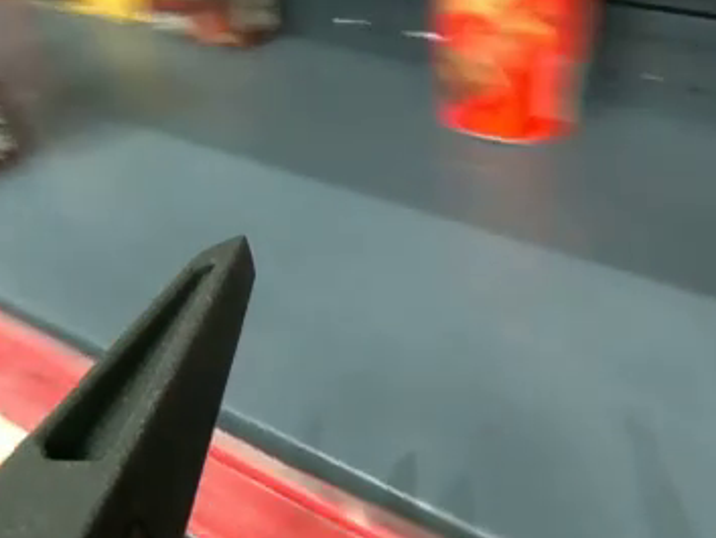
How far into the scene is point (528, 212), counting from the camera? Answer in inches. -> around 12.3 inches
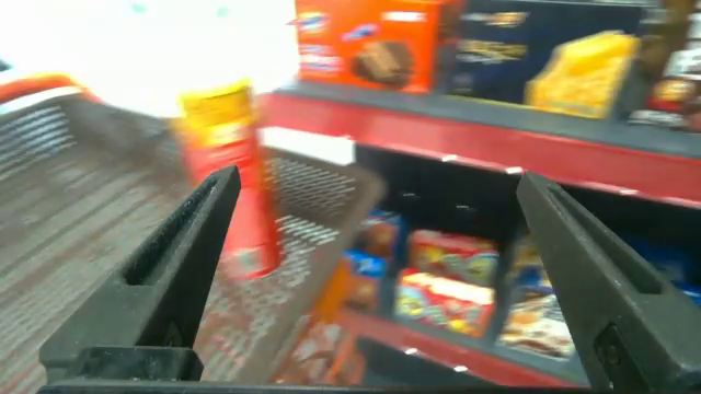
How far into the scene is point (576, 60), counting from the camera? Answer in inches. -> around 13.0 inches
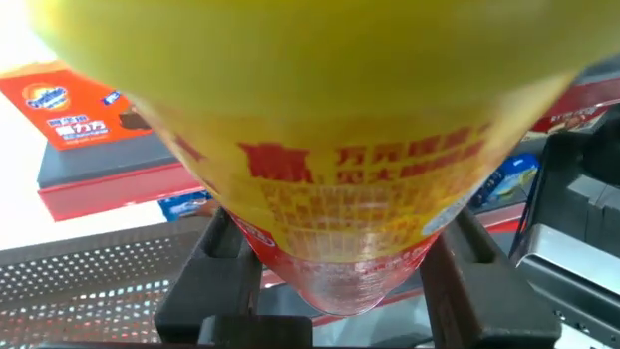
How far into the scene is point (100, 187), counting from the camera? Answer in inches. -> around 13.6 inches
